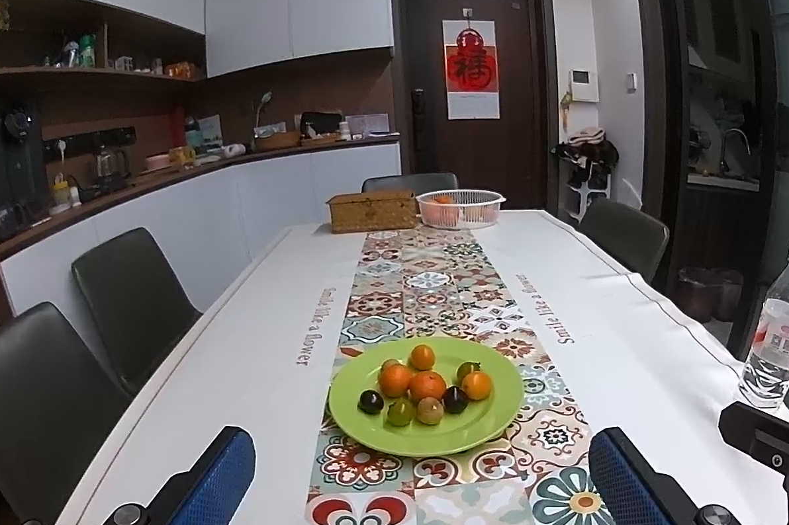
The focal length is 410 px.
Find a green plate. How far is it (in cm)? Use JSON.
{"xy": [496, 417], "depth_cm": 40.6}
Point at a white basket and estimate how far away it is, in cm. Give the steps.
Pixel: (460, 207)
Opposite edges: (419, 209), (500, 209)
Span in the image = 500 − 419 = 81 px
Real span ≈ 23.6 cm
Depth = focal length × real span ÷ span in the image = 410 × 23.6 ÷ 81 = 119.5 cm
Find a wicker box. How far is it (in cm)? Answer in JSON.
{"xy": [372, 213], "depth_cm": 115.6}
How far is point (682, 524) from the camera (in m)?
0.064
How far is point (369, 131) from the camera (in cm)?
211.9
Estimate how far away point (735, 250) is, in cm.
196.9
